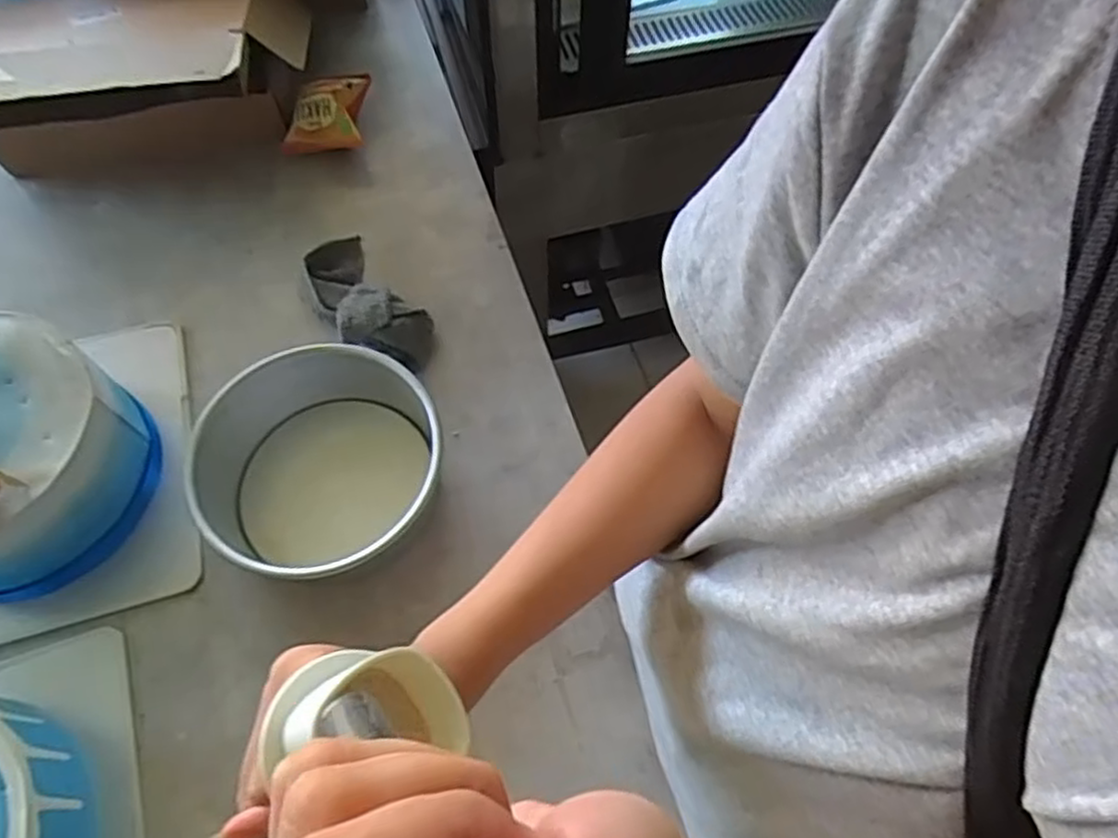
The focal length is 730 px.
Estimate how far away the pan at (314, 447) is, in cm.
58.6
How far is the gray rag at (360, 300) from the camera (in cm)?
68.2
